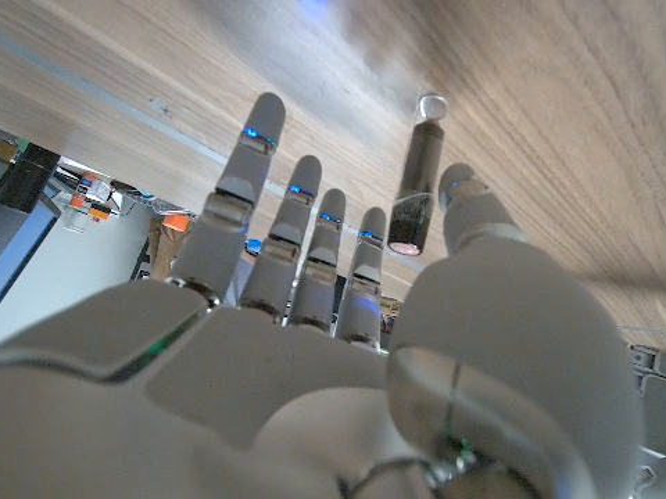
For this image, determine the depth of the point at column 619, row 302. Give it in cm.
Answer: 33.1 cm
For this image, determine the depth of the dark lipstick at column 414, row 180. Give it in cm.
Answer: 14.2 cm
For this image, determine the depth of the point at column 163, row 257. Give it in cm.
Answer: 159.2 cm
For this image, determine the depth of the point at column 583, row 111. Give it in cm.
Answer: 13.2 cm
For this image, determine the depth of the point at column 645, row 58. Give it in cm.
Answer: 10.4 cm
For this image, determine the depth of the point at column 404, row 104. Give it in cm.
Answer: 16.7 cm
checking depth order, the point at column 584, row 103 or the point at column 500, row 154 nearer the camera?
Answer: The point at column 584, row 103
